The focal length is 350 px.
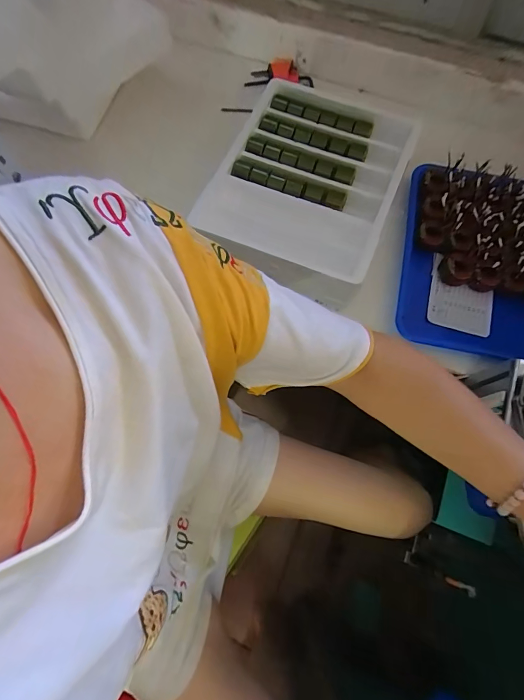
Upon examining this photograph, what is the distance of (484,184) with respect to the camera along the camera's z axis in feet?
1.844

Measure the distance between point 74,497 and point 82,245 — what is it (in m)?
0.136

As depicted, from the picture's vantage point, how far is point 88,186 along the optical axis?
0.198 metres

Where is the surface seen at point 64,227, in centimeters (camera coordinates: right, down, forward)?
(-10.4, -6.5, 18.6)

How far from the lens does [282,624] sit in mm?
933

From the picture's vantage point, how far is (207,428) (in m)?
0.344

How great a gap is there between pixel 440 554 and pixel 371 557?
307 mm

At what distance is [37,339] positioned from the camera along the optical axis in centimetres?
17.8

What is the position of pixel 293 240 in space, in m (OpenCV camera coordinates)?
(0.045, -0.154, 0.499)

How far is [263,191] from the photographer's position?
518 mm

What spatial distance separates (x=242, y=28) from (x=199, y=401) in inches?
31.23

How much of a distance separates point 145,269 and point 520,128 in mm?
883

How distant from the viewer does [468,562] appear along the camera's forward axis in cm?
70.7

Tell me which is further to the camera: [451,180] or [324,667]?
[324,667]

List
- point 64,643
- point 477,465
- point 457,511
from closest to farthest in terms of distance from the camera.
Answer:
point 64,643 → point 477,465 → point 457,511

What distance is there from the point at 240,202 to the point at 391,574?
0.991 metres

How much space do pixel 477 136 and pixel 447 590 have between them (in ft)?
3.360

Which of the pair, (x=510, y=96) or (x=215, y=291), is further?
(x=510, y=96)

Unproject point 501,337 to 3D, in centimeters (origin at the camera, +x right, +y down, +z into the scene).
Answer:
(35.9, -1.8, 53.1)

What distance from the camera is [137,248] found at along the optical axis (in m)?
0.197

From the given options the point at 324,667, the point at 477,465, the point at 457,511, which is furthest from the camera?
the point at 324,667

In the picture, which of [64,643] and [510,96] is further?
[510,96]

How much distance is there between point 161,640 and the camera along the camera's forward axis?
0.508 meters
